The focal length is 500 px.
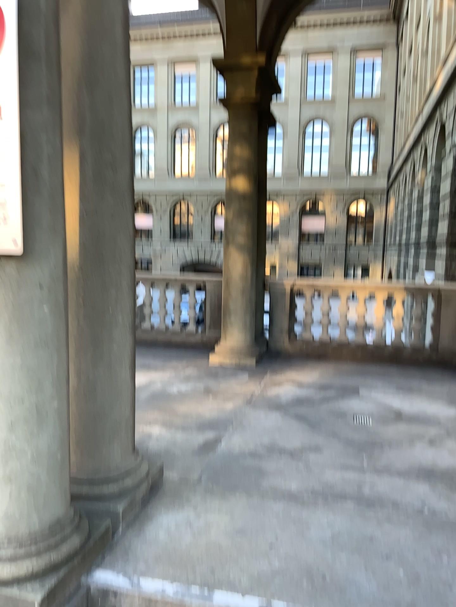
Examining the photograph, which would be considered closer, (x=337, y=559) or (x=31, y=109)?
(x=31, y=109)

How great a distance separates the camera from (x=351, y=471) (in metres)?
3.03

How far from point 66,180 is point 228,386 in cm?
302

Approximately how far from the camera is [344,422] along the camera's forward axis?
3805 mm

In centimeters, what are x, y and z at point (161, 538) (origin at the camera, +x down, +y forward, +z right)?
(115, 240, -31)

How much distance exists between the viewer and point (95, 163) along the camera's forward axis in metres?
2.51

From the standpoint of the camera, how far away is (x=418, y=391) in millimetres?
4727

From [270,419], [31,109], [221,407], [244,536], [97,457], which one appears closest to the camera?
[31,109]

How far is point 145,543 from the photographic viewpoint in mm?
2379

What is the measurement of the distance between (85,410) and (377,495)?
65.0 inches

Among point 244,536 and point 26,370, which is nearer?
point 26,370

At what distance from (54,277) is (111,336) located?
69cm

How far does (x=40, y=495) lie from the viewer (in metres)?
2.04

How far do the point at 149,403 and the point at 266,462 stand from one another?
1324mm

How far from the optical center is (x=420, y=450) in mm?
3246

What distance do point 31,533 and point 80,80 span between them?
2.04 meters

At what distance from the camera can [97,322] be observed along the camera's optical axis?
2600 millimetres

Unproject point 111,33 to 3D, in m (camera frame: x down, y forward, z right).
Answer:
(-1.30, 2.48, -0.57)

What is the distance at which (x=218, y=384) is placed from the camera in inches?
195

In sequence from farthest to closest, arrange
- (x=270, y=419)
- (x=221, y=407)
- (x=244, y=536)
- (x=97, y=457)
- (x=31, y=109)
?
(x=221, y=407) > (x=270, y=419) > (x=97, y=457) > (x=244, y=536) > (x=31, y=109)

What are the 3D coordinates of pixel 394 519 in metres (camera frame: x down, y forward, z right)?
(1.14, 2.57, 0.85)

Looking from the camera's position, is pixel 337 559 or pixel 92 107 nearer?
pixel 337 559

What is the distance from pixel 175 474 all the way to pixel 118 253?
1369mm
